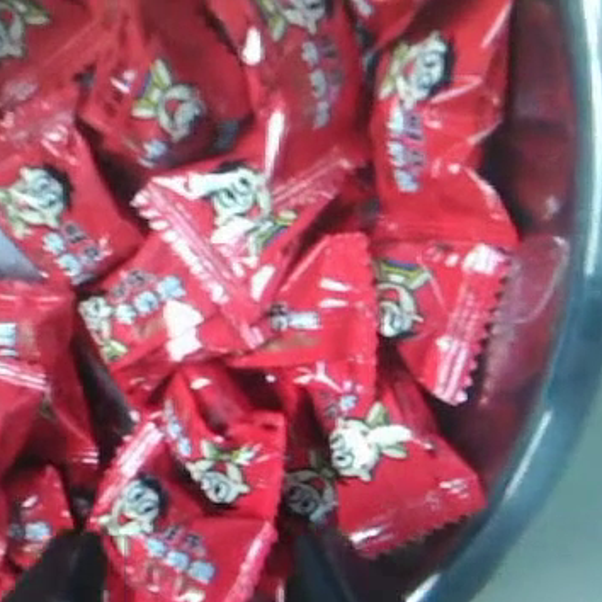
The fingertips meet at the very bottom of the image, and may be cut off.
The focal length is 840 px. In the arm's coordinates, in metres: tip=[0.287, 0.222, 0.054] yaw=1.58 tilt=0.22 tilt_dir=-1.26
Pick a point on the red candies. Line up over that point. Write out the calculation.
Red candies: at (174, 245)
Spot straight below the gripper: (245, 442)
Gap right in the image: about -0.017 m
Gap up in the image: about 0.034 m
Image right, in the arm's axes = (cos(yaw), sin(yaw)) = (cos(1.58), sin(1.58)) = (-0.009, 1.000)
Image up, in the arm's axes = (-sin(yaw), cos(yaw)) = (-1.000, -0.009)
Move = gap right * image right + gap up * image up = -0.017 * (-0.009, 1.000) + 0.034 * (-1.000, -0.009) = (-0.034, -0.017) m
New position = tip + move = (0.287, 0.222) + (-0.034, -0.017) = (0.253, 0.205) m
Distance to move = sqrt((-0.034)^2 + (-0.017)^2) = 0.038 m
Lined up before moving (within 0.02 m)? 0.038 >= 0.02, so no
